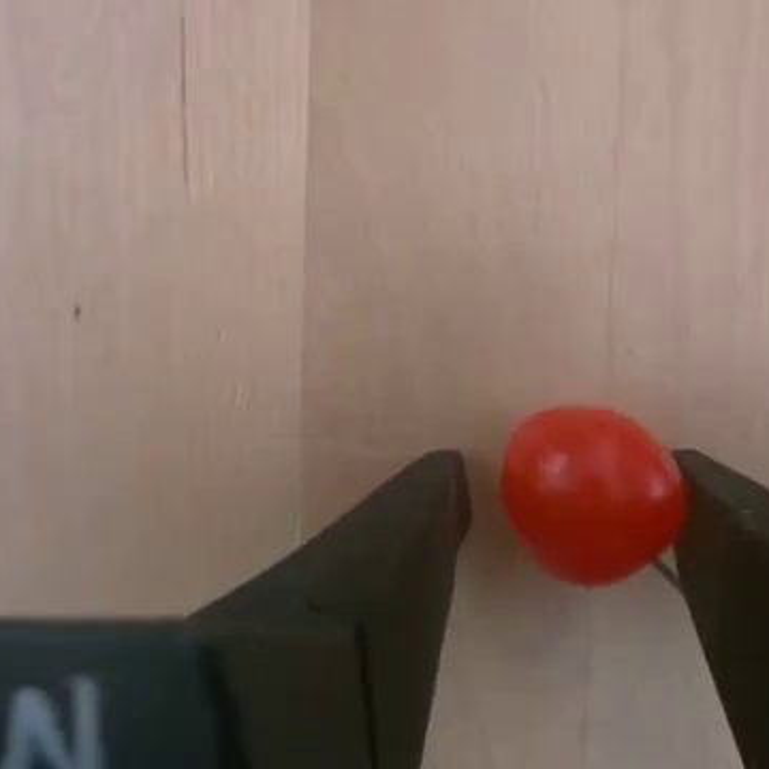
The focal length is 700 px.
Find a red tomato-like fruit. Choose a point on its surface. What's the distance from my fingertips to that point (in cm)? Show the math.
Where the fingertips would meet: at (556, 498), depth ≈ 10.9 cm
Red tomato-like fruit: at (592, 490), depth ≈ 9.1 cm
Forward = object depth - fingertip depth = 9.1 - 10.9 = -1.8 cm
Right of the fingertips ≈ 0.3 cm
Down from the fingertips ≈ -0.4 cm
Total distance = √(forward² + right² + down²) = √((-1.8)² + 0.3² + (-0.4)²) = 1.9 cm
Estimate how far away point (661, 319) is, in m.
0.104
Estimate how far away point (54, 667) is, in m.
0.035
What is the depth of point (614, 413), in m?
0.099
